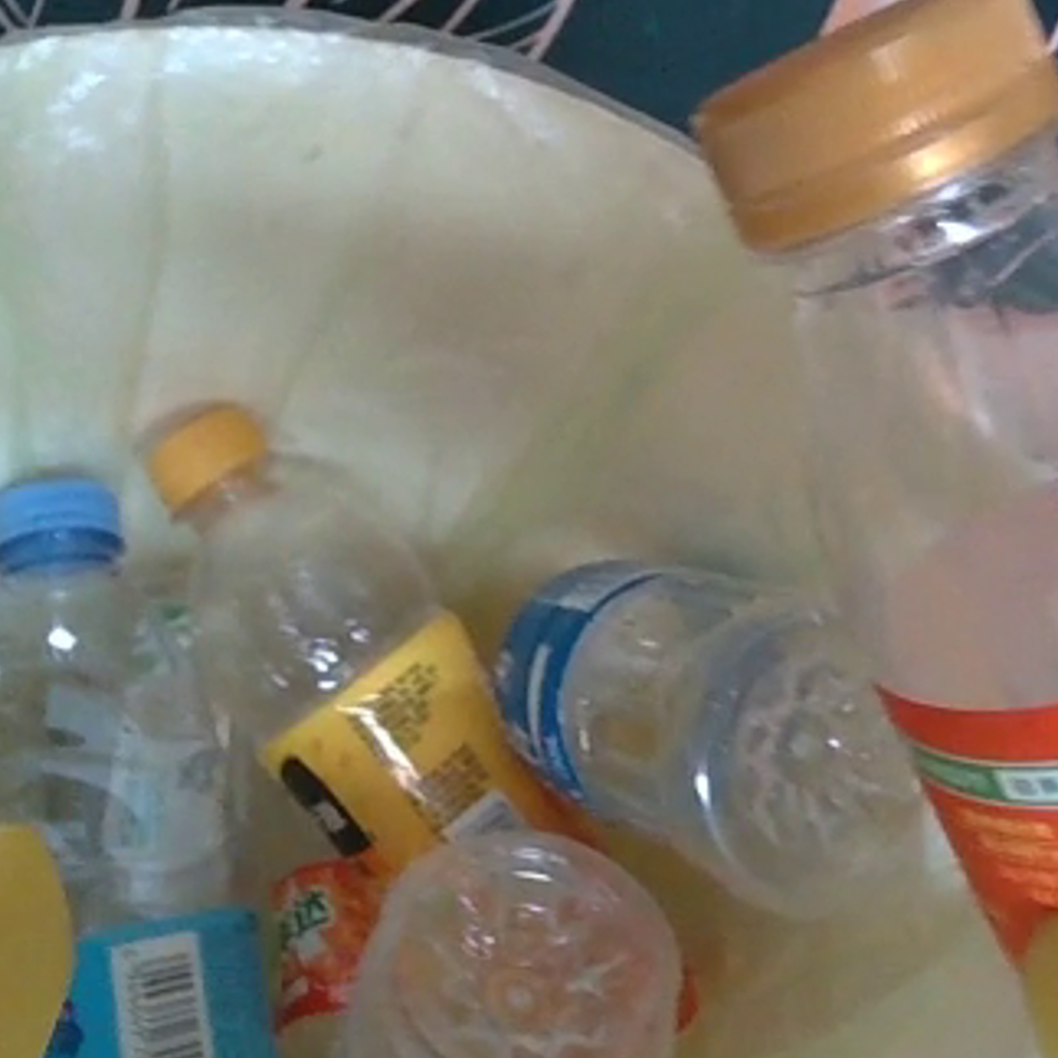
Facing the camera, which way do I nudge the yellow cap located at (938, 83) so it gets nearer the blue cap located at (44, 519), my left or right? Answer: right
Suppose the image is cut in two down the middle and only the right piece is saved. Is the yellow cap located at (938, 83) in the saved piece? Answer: yes
